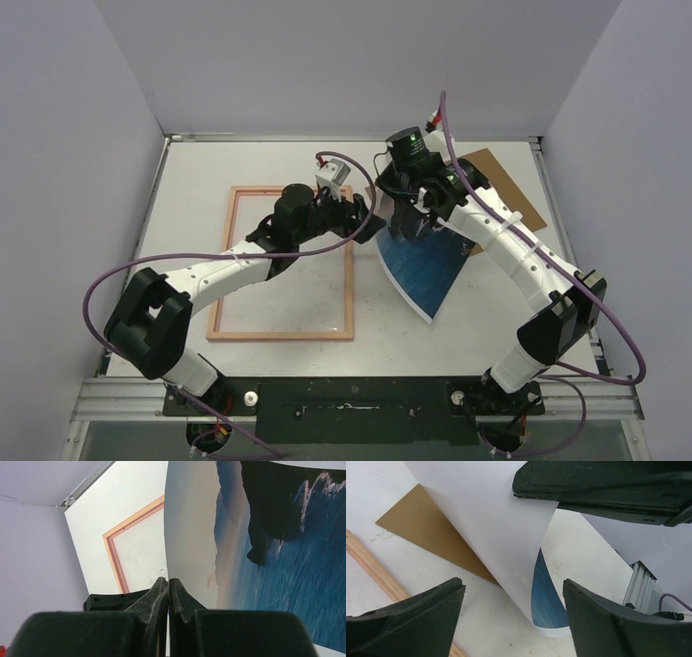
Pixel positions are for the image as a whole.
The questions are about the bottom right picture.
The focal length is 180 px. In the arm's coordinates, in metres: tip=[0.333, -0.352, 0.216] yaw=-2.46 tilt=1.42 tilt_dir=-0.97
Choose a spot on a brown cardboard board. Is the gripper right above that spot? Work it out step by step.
Brown cardboard board: at (427, 530)
Where the gripper would land: (512, 581)
Offset right in the picture ≈ -0.099 m
Offset up in the picture ≈ 0.161 m
Picture right, in the arm's axes = (cos(yaw), sin(yaw)) = (cos(-2.46), sin(-2.46)) = (-0.777, -0.630)
Picture up, in the arm's axes = (-sin(yaw), cos(yaw)) = (0.630, -0.777)
Move = offset right × picture right + offset up × picture up = -0.099 × (-0.777, -0.630) + 0.161 × (0.630, -0.777) = (0.178, -0.063) m
Target = tip + move = (0.333, -0.352) + (0.178, -0.063) = (0.511, -0.415) m
Distance to move = √(0.178² + (-0.063)²) = 0.189 m
Lined up (within 0.02 m)? 0.189 ≥ 0.02, so no
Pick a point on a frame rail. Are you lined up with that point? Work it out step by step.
Frame rail: at (370, 567)
Where the gripper would land: (512, 581)
Offset right in the picture ≈ -0.155 m
Offset up in the picture ≈ 0.061 m
Picture right, in the arm's axes = (cos(yaw), sin(yaw)) = (cos(-2.46), sin(-2.46)) = (-0.777, -0.630)
Picture up, in the arm's axes = (-sin(yaw), cos(yaw)) = (0.630, -0.777)
Move = offset right × picture right + offset up × picture up = -0.155 × (-0.777, -0.630) + 0.061 × (0.630, -0.777) = (0.159, 0.050) m
Target = tip + move = (0.333, -0.352) + (0.159, 0.050) = (0.492, -0.302) m
Distance to move = √(0.159² + 0.050²) = 0.167 m
Lined up (within 0.02 m)? 0.167 ≥ 0.02, so no
